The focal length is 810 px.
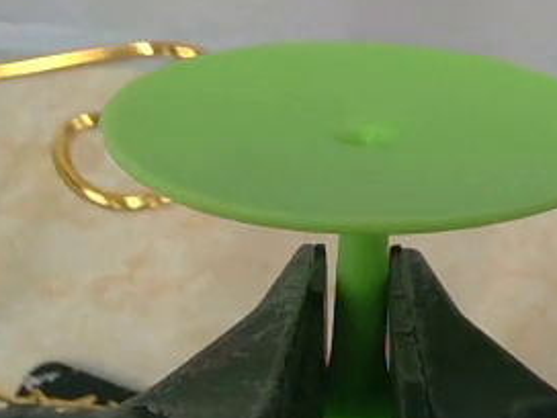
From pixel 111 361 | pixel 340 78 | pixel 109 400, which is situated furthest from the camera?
pixel 111 361

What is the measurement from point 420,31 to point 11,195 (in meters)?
0.309

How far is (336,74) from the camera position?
0.131 m

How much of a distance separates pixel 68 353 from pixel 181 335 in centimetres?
7.1

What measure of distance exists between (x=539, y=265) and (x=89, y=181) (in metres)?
0.312

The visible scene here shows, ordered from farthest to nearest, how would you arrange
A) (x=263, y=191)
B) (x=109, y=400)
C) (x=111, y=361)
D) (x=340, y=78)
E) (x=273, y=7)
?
(x=273, y=7)
(x=111, y=361)
(x=109, y=400)
(x=340, y=78)
(x=263, y=191)

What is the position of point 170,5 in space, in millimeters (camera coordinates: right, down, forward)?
(-79, -152, 603)

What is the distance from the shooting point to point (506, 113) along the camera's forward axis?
0.118 metres

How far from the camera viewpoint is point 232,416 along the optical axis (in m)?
0.078

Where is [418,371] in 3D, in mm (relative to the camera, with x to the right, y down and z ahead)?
(16, 18, 90)

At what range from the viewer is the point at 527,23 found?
1.690 ft

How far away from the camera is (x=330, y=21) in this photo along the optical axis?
1.871 ft

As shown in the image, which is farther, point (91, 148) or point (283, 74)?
point (91, 148)

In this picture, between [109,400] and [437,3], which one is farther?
[437,3]

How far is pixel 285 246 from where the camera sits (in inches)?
20.30

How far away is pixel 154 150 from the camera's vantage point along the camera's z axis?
0.112 m

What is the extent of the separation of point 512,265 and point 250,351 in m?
0.401

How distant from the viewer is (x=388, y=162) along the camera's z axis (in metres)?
0.108

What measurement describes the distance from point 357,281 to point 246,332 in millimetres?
22

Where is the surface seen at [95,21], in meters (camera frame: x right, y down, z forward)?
(-0.143, -0.148, 0.647)

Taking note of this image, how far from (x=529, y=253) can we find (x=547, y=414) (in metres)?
0.459

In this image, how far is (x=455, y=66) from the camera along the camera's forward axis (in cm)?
13.3

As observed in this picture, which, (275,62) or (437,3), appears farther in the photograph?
(437,3)
